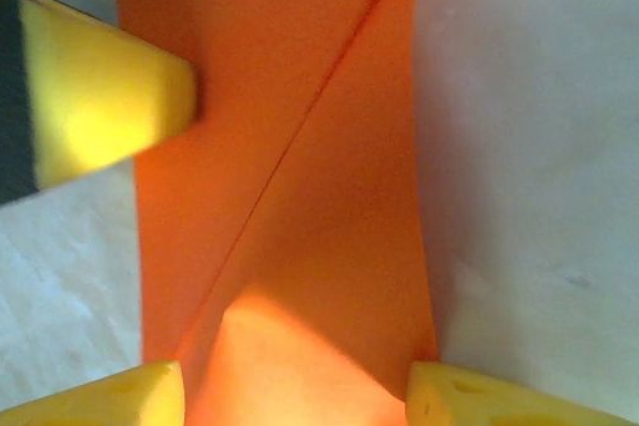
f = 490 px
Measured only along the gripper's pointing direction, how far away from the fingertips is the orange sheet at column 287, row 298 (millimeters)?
18
